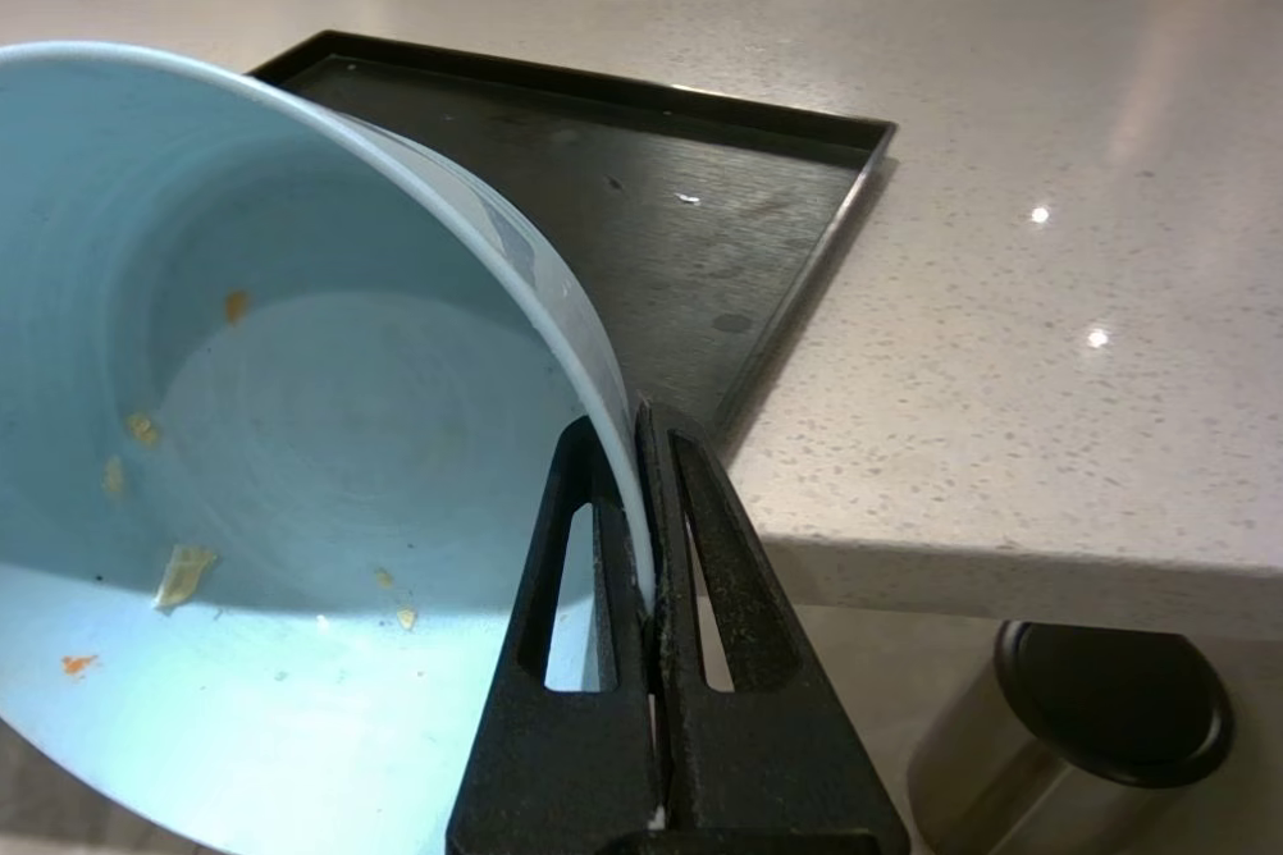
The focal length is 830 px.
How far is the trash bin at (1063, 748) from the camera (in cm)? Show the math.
True span ≈ 21.6 cm
Edge pixels: (990, 662), (1136, 834)
Apparent span = √((1136 − 990)² + (834 − 662)²) = 226 px
Depth = focal length × true span ÷ apparent span = 830 × 21.6 ÷ 226 = 79.3 cm
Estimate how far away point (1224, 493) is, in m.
0.249
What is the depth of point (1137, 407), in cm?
27.6
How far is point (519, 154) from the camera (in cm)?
41.4
